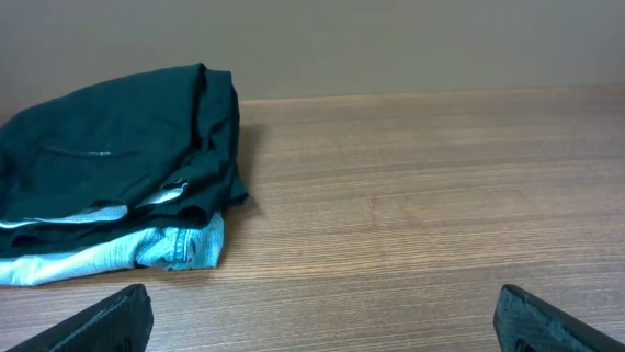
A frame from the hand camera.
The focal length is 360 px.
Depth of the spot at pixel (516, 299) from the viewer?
3.3 inches
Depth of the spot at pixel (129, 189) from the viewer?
12.6 inches
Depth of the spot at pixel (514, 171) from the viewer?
16.2 inches
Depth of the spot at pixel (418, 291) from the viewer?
11.3 inches
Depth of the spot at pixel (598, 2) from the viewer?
20.9 inches
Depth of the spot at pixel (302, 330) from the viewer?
10.4 inches
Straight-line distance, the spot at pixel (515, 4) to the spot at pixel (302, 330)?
22.2 inches
